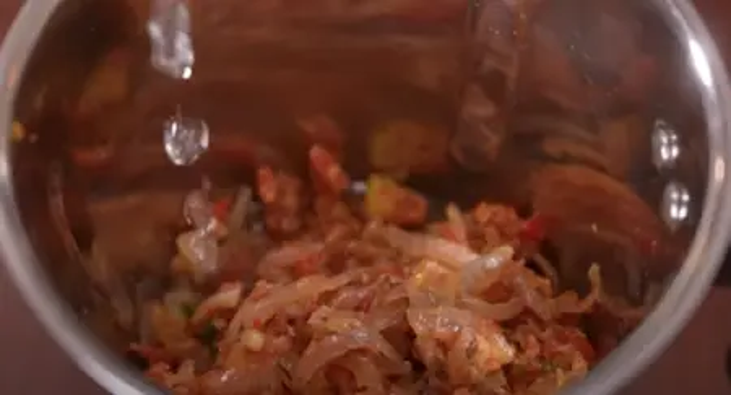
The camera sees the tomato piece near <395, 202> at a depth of 35.9 cm.
